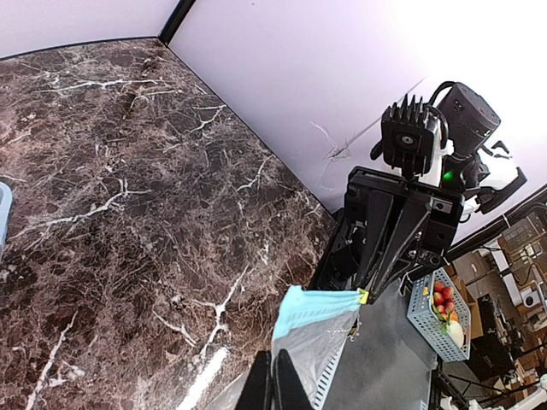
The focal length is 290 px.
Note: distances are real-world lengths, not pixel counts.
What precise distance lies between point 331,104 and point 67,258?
63.3cm

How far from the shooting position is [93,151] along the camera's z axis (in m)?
0.40

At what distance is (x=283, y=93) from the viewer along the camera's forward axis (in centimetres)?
71.3

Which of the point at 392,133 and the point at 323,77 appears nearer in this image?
the point at 392,133

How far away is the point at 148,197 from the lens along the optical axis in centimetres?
42.2

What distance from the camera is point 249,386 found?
0.223ft

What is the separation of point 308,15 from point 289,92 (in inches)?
8.06

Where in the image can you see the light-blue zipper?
[325, 306]

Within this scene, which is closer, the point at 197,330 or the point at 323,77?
the point at 197,330

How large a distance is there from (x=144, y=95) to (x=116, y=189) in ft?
0.82

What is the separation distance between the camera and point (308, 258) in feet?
1.91

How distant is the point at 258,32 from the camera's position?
0.66 meters

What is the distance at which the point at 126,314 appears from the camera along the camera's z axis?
0.31 meters

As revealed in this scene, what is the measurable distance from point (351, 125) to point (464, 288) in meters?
3.53

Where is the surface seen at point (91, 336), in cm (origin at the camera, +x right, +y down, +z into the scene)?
(-19.7, 14.6, 26.7)

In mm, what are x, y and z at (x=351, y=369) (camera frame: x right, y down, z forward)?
(163, 310, 481)

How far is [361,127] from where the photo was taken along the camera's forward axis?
2.205 feet

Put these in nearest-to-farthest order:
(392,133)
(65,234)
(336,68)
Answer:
(392,133) → (65,234) → (336,68)
